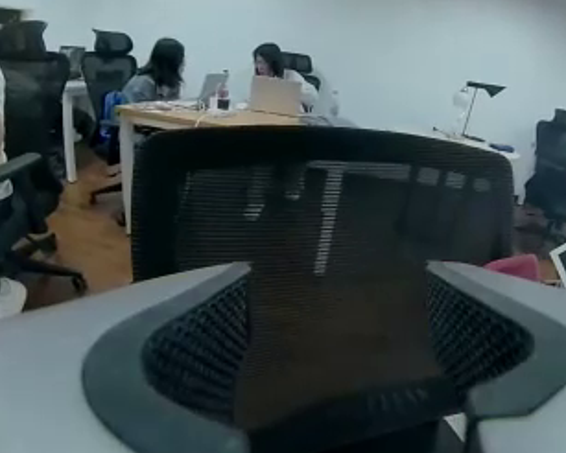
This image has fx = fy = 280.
Estimate depth: the spot at pixel (367,242).
[A] 5.2 inches [B] 12.6 inches [C] 8.1 inches
B
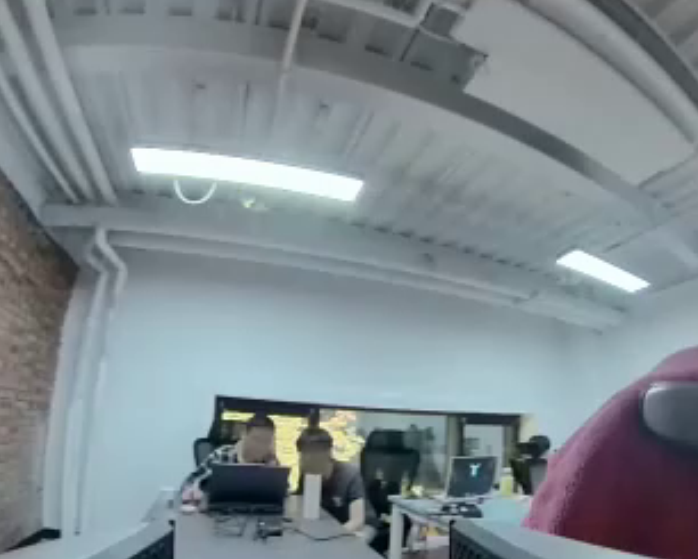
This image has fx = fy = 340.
Estimate depth: the spot at pixel (135,370).
[A] 192.9 inches [B] 92.4 inches
B
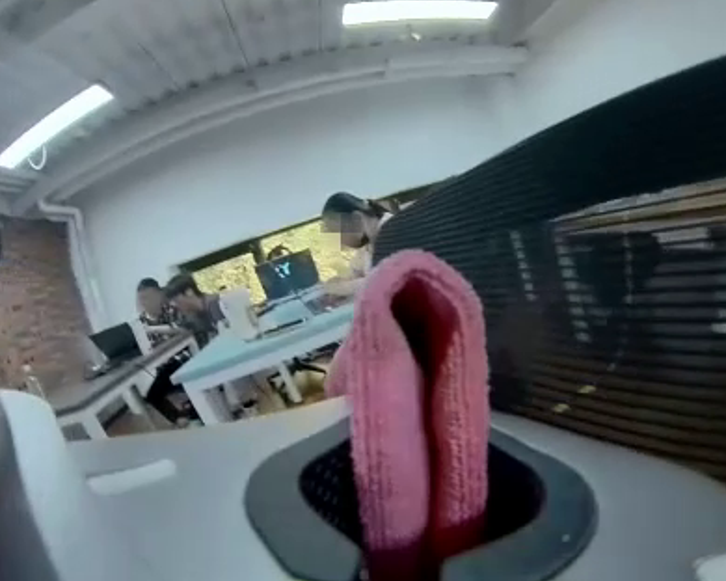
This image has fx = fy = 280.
Estimate depth: the spot at pixel (406,71).
[A] 50.0 inches [B] 138.1 inches [C] 83.1 inches [D] 30.1 inches
C
